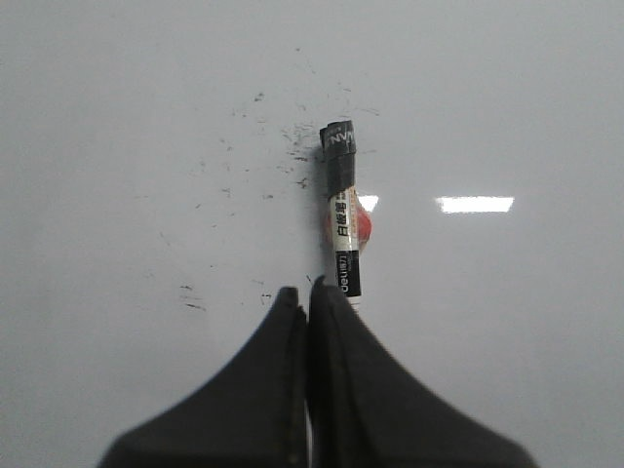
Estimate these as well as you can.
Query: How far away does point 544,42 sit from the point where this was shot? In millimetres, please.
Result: The camera is 320 millimetres from point 544,42.
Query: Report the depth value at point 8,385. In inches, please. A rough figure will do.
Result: About 12 inches from the camera.
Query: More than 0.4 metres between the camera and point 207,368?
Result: No.
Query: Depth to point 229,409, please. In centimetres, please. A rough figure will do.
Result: I'd estimate 7 centimetres.
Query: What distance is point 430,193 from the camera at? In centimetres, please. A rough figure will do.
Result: Looks like 32 centimetres.
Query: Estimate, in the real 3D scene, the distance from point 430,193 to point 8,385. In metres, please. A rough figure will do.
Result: roughly 0.30 metres
